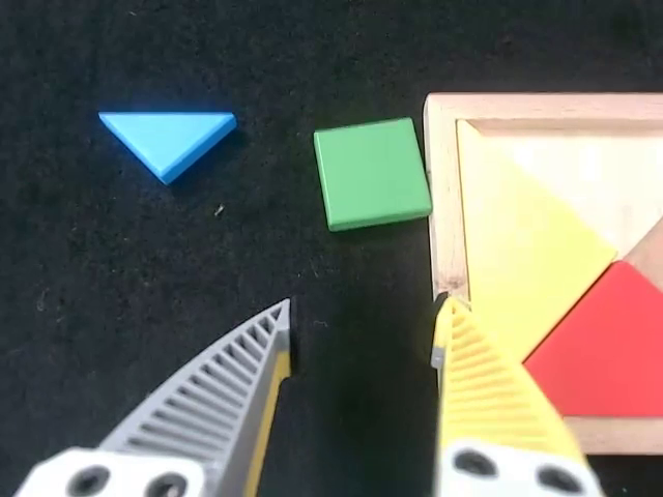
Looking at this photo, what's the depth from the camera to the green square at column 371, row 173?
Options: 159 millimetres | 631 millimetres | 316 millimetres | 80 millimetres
159 millimetres
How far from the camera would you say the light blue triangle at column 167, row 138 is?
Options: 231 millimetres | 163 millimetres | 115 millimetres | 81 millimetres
163 millimetres
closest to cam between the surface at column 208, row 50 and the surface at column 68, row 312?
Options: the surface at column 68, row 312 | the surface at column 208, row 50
the surface at column 68, row 312
